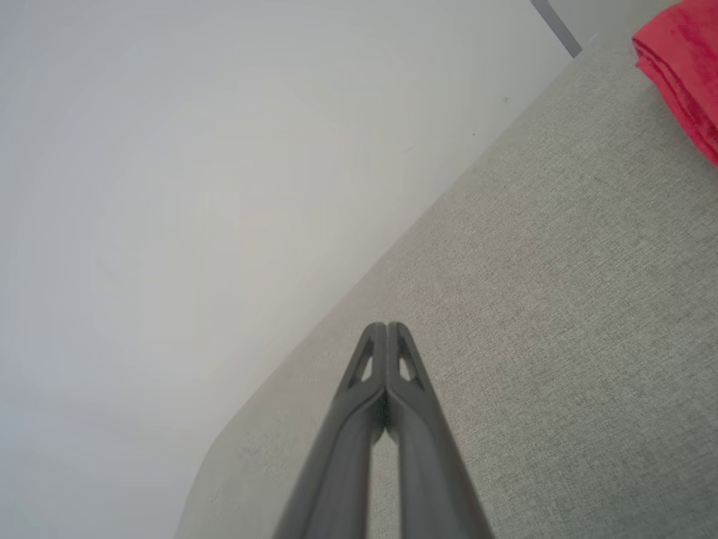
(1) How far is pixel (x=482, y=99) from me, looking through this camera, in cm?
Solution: 56.5 cm.
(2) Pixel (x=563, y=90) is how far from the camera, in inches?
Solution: 12.9 in.
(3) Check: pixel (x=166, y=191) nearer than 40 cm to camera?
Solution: No.
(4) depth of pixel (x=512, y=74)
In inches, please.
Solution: It's about 21.5 in away.
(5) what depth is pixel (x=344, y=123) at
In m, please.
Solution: Roughly 0.585 m.
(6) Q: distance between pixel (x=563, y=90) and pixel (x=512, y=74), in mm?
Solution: About 257 mm.
